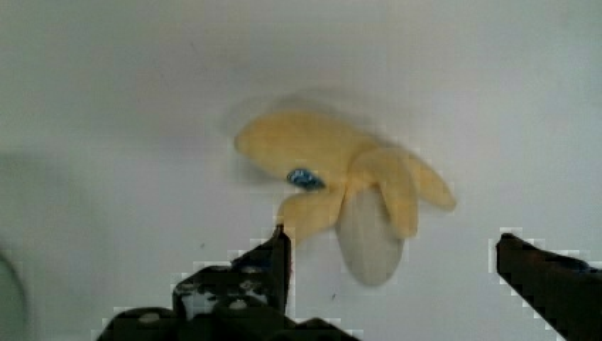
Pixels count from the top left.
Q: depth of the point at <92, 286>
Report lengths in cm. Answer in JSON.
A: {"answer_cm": 23.5}
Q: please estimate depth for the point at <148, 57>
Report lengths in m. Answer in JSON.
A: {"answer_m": 0.252}
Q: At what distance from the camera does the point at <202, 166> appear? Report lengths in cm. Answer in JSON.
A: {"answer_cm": 24.5}
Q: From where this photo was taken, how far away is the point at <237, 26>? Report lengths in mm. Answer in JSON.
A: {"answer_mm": 255}
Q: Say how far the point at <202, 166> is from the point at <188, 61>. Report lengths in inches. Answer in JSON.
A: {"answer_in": 2.4}
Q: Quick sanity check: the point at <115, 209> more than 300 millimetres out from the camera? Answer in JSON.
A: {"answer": false}
